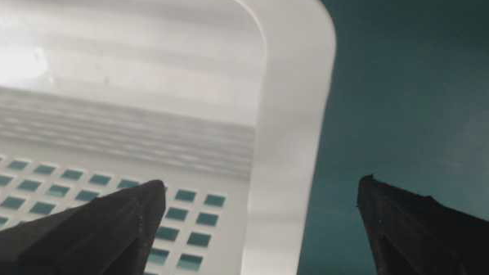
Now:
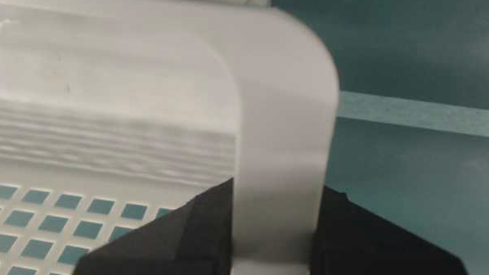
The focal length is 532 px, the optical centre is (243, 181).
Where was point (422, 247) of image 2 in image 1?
on the gripper
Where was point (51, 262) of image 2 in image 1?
out of view
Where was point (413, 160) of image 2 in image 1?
out of view
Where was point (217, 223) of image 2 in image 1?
on the gripper
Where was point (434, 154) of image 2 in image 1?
out of view
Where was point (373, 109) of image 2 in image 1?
out of view
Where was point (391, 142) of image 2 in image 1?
out of view
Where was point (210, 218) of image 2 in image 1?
on the gripper
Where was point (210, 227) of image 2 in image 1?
on the gripper
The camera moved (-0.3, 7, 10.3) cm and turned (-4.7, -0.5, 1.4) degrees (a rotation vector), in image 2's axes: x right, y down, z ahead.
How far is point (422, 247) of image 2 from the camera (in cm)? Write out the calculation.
In image 1: it moves with the camera, so can't triangulate
Depth by eye ≈ 10.3 cm
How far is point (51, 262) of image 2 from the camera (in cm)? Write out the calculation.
In image 1: out of view, so can't triangulate
Depth by eye ≈ 23.3 cm
